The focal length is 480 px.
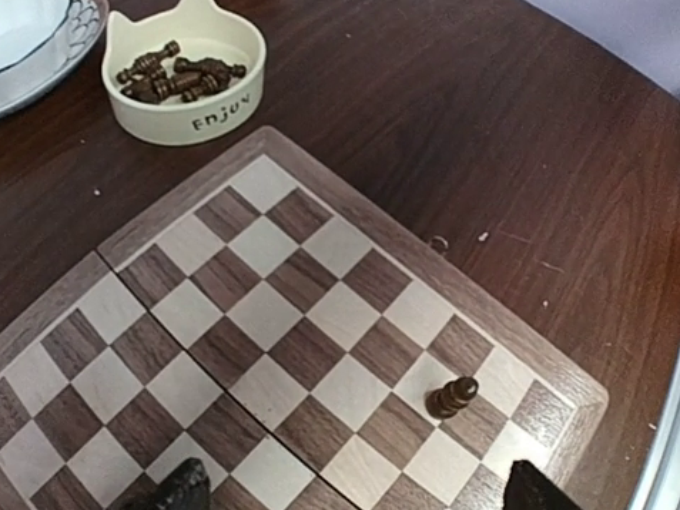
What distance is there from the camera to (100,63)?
368 mm

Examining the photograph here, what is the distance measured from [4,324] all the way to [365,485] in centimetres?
23.5

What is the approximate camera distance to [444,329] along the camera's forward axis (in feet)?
0.861

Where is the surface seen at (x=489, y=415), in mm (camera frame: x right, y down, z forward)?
(80, 87, 241)

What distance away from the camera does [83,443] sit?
206 mm

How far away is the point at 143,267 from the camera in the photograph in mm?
257

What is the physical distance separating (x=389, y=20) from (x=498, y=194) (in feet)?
0.736

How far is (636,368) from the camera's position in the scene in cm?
29.0

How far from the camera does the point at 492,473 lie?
22.5 cm

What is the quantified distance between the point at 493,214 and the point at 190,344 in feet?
0.745

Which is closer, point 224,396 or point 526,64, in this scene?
point 224,396

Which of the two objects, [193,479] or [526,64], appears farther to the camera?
[526,64]

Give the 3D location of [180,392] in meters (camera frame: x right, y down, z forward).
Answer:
(-0.080, 0.069, 0.227)

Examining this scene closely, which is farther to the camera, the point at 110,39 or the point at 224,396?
the point at 110,39

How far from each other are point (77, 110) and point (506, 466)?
1.292 feet

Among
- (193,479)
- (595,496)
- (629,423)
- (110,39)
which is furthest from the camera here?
(110,39)

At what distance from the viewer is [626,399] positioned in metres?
0.278

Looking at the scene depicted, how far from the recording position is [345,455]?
8.76 inches

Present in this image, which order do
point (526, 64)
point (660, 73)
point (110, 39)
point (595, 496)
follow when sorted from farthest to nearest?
point (660, 73) > point (526, 64) > point (110, 39) > point (595, 496)

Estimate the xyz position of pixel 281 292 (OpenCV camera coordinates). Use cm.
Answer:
(-3.2, 2.1, 26.1)

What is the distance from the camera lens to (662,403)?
0.278 meters

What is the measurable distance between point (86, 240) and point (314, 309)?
0.526 feet

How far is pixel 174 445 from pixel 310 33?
1.195 feet
